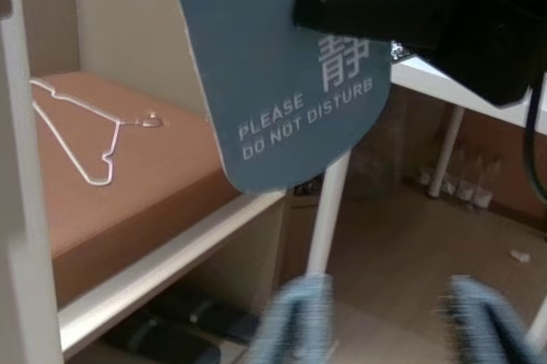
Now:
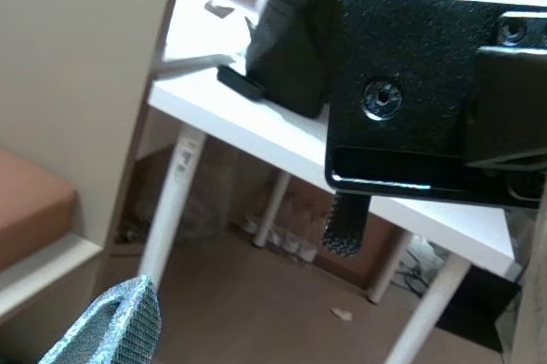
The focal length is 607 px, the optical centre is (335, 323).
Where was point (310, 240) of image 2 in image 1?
[484, 185]
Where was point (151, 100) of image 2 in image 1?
hidden
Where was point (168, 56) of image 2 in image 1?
hidden
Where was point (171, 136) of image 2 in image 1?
hidden
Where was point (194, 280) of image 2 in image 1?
[372, 231]
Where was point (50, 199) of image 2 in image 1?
hidden
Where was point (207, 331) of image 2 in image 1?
[385, 276]
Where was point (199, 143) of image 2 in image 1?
hidden
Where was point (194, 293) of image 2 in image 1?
[372, 243]
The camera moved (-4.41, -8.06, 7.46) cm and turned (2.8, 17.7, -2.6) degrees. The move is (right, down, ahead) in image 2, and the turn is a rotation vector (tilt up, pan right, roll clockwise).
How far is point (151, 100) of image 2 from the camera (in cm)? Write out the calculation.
Match in image 1: hidden, so can't triangulate
Estimated depth ≈ 88.4 cm
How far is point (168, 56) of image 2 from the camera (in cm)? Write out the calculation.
Match in image 1: hidden, so can't triangulate
Estimated depth ≈ 91.9 cm
